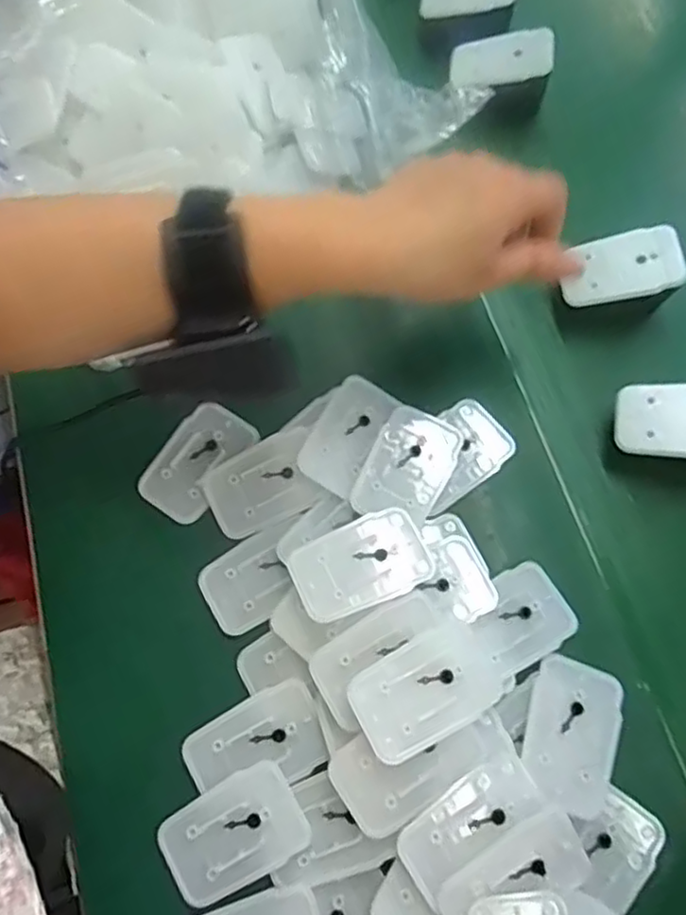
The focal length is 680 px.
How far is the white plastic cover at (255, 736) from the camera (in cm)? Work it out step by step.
Opposite edges: (191, 778), (317, 715)
Physical span: about 7.0 cm
Span in the image = sqrt((317 - 191)^2 + (778 - 715)^2) = 141 px
Depth = focal length * physical span / span in the image = 680 * 7.0 / 141 = 33.8 cm
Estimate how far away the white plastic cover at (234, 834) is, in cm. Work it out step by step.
Opposite edges: (169, 869), (296, 799)
Physical span: about 6.9 cm
Span in the image = sqrt((296 - 169)^2 + (869 - 799)^2) = 145 px
Depth = focal length * physical span / span in the image = 680 * 6.9 / 145 = 32.4 cm
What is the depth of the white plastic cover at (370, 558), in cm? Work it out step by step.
Opposite edges: (299, 598), (422, 537)
Physical span: about 7.1 cm
Span in the image = sqrt((422 - 299)^2 + (598 - 537)^2) = 137 px
Depth = focal length * physical span / span in the image = 680 * 7.1 / 137 = 35.2 cm
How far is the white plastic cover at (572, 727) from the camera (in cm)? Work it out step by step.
Opposite edges: (598, 669), (567, 814)
Physical span: about 7.3 cm
Span in the image = sqrt((598 - 567)^2 + (814 - 669)^2) = 148 px
Depth = focal length * physical span / span in the image = 680 * 7.3 / 148 = 33.5 cm
